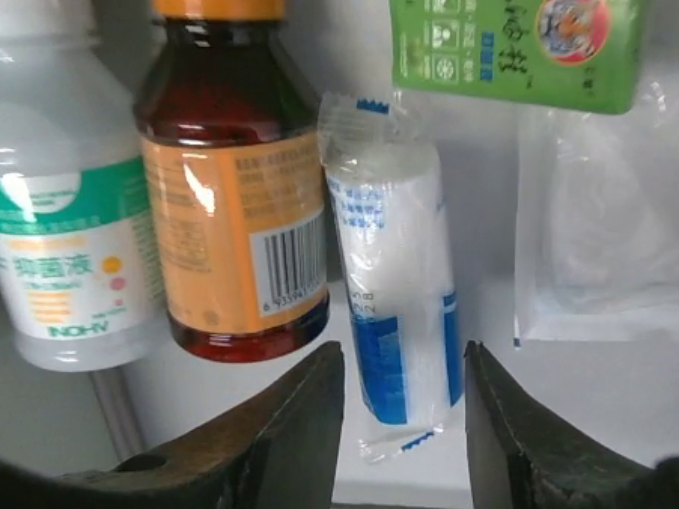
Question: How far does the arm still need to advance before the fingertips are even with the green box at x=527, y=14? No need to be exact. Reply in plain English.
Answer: In the gripper's forward direction, the gap from the tips to the green box at x=527, y=14 measures 4 centimeters.

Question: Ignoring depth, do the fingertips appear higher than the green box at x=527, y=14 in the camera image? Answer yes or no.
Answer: No.

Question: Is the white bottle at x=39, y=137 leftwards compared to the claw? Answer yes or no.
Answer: yes

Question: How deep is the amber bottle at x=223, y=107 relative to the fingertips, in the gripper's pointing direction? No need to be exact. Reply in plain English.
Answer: Along where the gripper points, the separation between its tips and the amber bottle at x=223, y=107 is 3 centimeters.

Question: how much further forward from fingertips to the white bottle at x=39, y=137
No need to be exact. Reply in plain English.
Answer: Counting only the direction the gripper points, the white bottle at x=39, y=137 is ahead of the jaw tips by 3 centimeters.

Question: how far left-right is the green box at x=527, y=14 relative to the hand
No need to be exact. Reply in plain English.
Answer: Taken left-right from the claw, the green box at x=527, y=14 is located 3 centimeters to the right.

